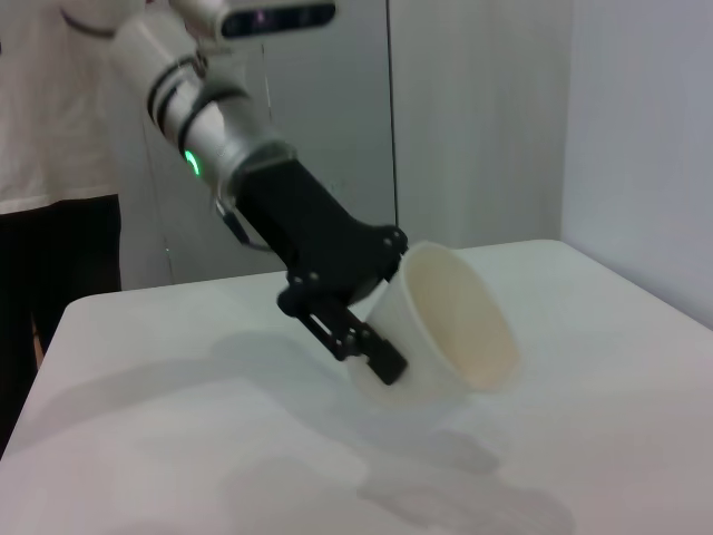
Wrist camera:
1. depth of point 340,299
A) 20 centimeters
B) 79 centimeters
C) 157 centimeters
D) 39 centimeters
D
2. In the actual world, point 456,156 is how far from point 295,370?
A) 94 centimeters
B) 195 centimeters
A
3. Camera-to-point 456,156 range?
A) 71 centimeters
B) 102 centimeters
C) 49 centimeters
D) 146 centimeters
D
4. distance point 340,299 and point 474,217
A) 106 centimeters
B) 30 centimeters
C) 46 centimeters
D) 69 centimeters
A
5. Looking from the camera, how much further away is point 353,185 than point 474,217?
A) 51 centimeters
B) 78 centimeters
A
